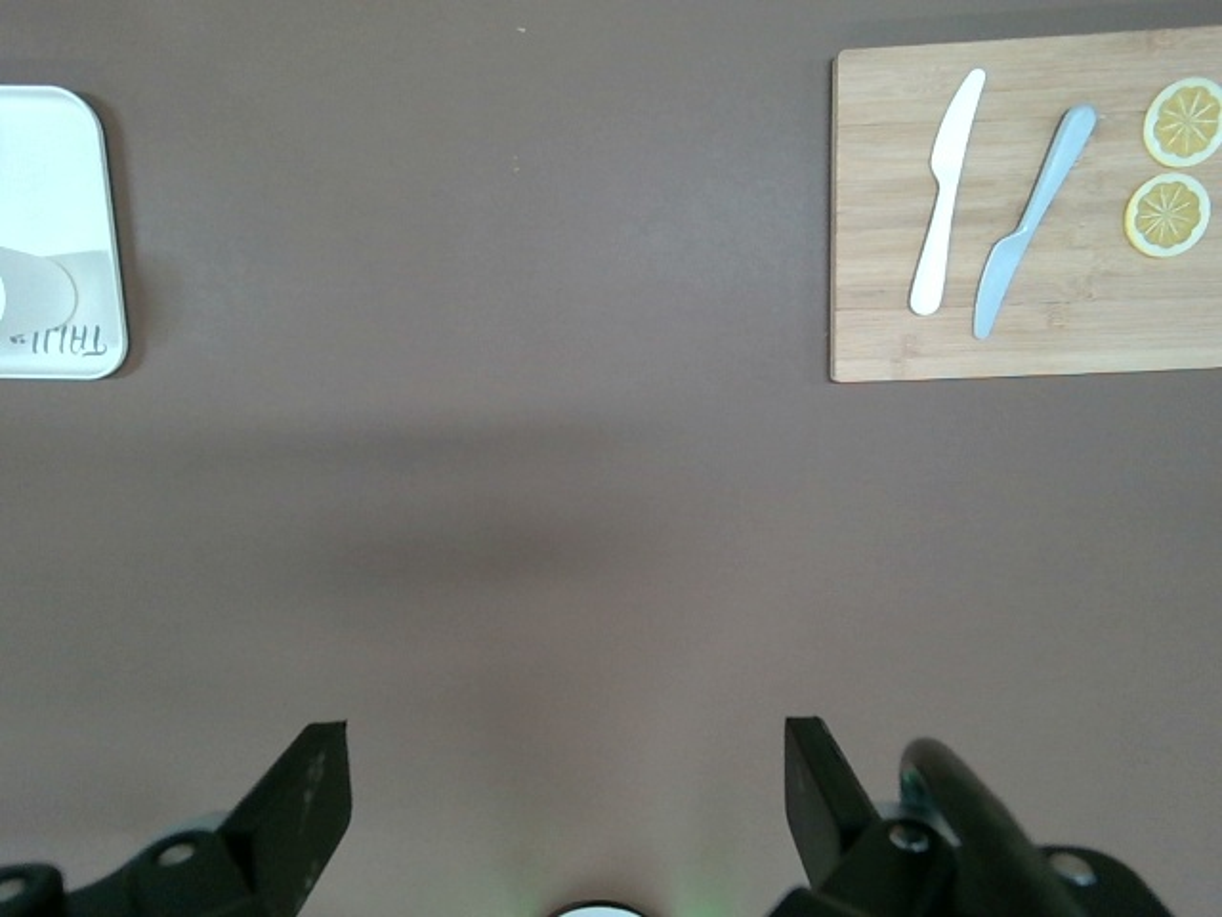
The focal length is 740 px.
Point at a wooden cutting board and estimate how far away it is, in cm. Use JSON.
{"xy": [1093, 306], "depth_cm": 55.8}
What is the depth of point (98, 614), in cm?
64.4
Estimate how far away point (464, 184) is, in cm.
56.5
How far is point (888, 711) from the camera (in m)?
0.637
